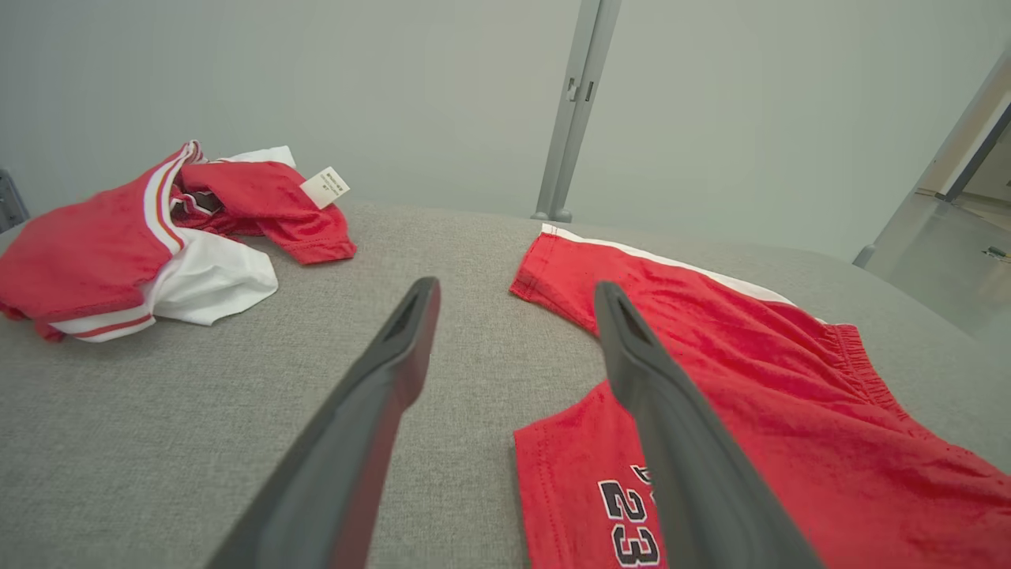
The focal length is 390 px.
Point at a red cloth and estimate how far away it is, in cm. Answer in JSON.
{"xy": [250, 190], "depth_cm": 29.3}
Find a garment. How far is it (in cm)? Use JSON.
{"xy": [896, 503], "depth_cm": 20.0}
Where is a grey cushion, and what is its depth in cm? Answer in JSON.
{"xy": [152, 420], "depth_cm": 18.0}
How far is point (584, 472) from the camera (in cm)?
18.4
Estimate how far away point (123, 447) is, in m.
0.168
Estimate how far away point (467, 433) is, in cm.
20.5
